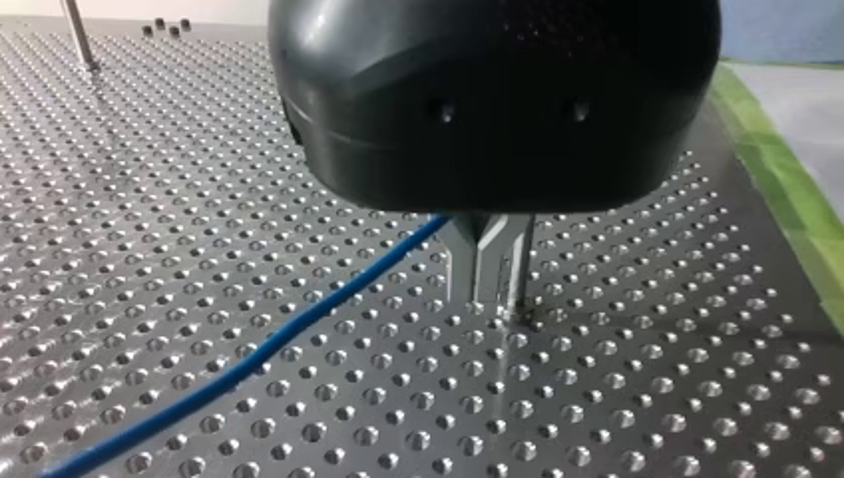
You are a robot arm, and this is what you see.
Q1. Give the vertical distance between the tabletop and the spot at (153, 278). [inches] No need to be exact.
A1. 0

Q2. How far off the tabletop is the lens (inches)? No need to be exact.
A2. 8

